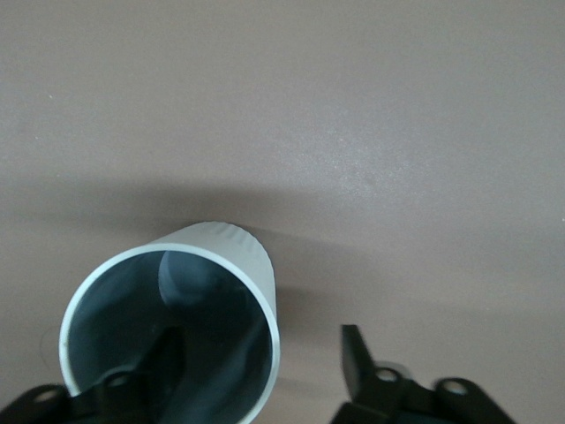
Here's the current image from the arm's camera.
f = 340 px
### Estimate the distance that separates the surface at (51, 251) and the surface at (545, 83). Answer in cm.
32.6 cm.

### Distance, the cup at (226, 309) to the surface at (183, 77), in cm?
14.7 cm.

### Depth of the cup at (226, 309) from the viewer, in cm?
22.0 cm.

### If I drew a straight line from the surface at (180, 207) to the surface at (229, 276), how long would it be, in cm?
5.4 cm.

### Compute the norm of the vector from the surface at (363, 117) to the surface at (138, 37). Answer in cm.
14.4 cm.

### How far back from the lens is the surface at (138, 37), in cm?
20.4 cm.

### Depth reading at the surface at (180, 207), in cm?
21.4 cm.

